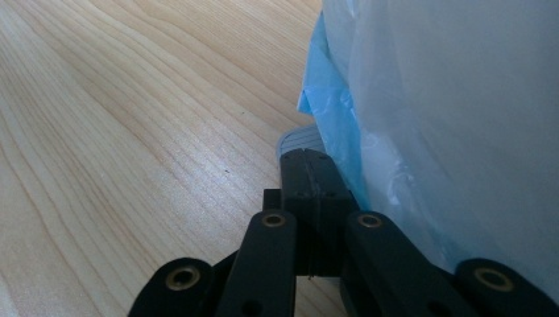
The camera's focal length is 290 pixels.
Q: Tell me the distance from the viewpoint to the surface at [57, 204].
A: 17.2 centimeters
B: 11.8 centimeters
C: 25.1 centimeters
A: B
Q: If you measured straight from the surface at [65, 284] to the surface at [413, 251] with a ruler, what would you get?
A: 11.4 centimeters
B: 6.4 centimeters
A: A
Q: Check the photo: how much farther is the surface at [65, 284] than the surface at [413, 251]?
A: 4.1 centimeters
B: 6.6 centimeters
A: A
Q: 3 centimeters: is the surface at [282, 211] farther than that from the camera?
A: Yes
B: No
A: A
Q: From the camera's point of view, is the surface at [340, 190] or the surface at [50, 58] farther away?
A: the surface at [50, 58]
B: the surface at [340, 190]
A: A
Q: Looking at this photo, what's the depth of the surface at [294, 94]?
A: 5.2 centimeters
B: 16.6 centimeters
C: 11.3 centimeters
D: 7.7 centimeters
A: B
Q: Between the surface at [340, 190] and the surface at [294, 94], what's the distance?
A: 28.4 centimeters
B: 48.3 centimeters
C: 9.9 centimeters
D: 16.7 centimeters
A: C
